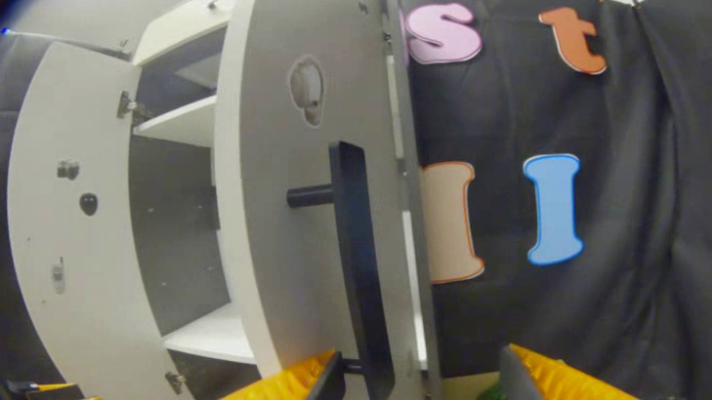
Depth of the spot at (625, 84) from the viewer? ~535 mm
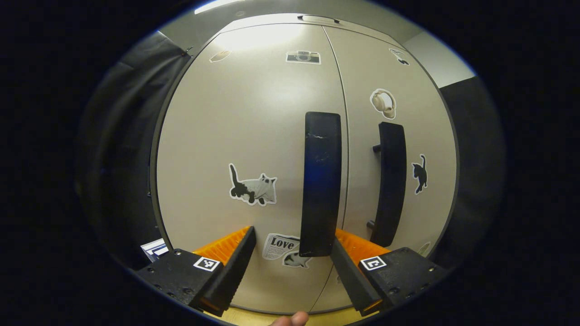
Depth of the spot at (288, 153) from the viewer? ~142 mm
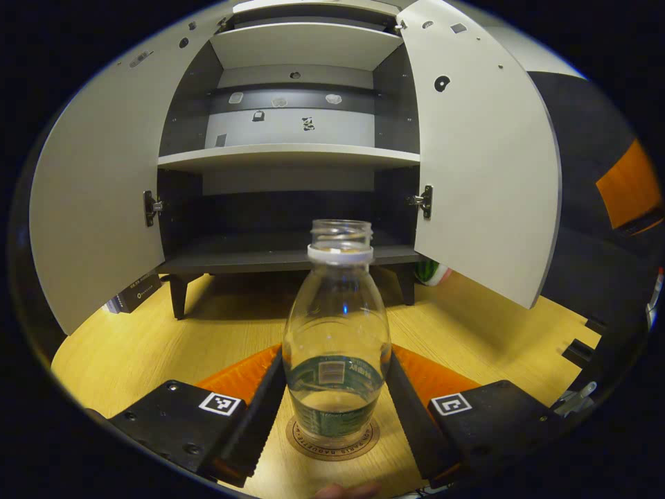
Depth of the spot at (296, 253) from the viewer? ~375 mm
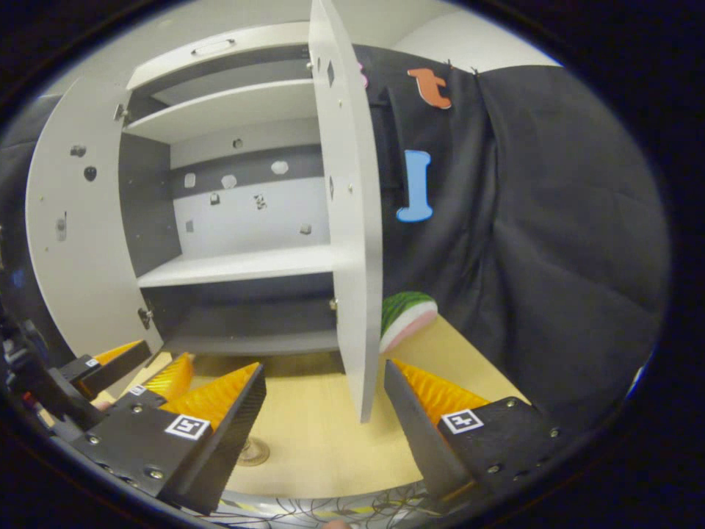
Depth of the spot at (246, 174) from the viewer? ~592 mm
